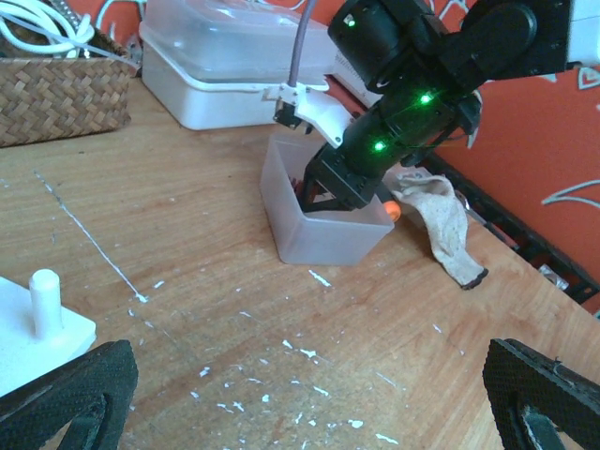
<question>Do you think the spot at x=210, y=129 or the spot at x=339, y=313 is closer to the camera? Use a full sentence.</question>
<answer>Between the spot at x=339, y=313 and the spot at x=210, y=129, the nearer to the camera turns out to be the spot at x=339, y=313.</answer>
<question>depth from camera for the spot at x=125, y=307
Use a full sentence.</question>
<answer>From where the picture was taken, the spot at x=125, y=307 is about 280 millimeters away.</answer>
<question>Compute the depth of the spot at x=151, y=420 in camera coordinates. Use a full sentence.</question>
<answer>The distance between the lens and the spot at x=151, y=420 is 232 millimeters.</answer>
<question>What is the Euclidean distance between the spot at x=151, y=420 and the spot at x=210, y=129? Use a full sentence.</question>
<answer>The spot at x=151, y=420 and the spot at x=210, y=129 sit about 382 millimeters from each other.</answer>
